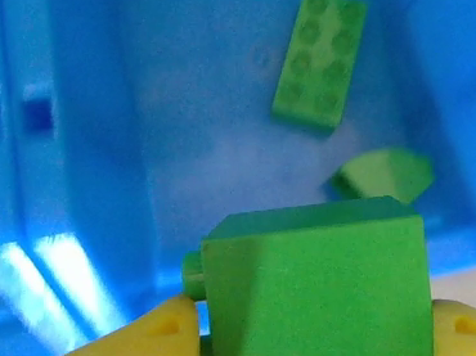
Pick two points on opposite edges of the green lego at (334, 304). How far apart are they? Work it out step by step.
Physical size ≈ 3.6 cm
Opposite edges: (210, 320), (429, 293)
Size in pixels = √((429 - 210)² + (320 - 293)²) = 221 px
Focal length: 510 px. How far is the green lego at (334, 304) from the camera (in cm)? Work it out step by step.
Depth = focal length · physical size / size in pixels = 510 · 3.6 / 221 = 8.3 cm
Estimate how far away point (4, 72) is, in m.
0.123
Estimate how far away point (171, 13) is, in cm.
24.6
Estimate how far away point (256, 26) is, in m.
0.252
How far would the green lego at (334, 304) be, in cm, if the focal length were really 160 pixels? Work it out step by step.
Depth = focal length · physical size / size in pixels = 160 · 3.6 / 221 = 2.6 cm
